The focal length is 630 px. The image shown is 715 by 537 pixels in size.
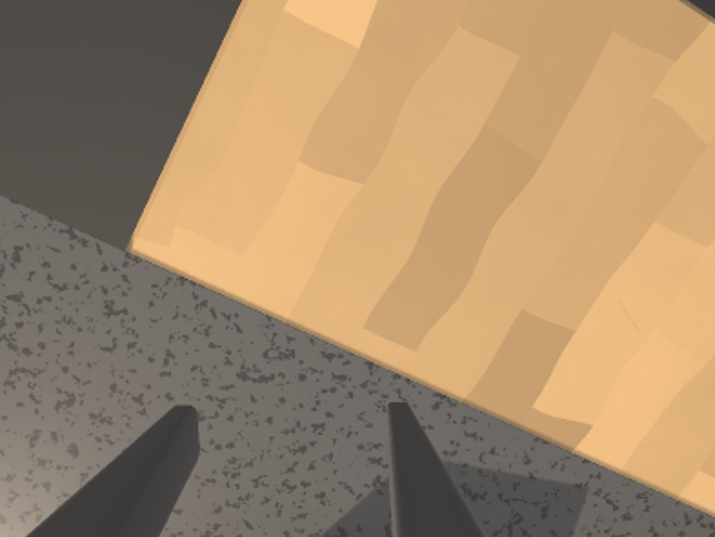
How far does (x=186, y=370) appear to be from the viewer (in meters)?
0.209

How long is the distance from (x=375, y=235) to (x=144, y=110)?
0.698 metres

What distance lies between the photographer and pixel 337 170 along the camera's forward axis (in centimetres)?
19.5

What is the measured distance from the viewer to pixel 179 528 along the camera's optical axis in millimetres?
223

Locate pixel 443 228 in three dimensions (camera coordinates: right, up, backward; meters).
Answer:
(0.027, 0.013, -0.199)

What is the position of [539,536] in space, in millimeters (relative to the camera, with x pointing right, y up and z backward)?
(67, -98, -226)

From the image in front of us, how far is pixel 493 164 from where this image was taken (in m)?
0.194

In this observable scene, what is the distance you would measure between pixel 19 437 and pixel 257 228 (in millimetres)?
109

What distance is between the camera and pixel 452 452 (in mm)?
217

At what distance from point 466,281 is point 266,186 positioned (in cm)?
7.1

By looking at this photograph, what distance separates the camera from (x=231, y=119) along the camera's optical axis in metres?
0.191

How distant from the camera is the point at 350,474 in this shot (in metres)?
0.219

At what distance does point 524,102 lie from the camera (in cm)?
19.0

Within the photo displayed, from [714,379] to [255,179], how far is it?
16.9cm

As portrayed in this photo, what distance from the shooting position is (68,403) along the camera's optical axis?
21.2cm

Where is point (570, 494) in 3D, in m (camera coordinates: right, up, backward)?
(0.077, -0.081, -0.222)

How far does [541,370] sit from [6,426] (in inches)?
7.13
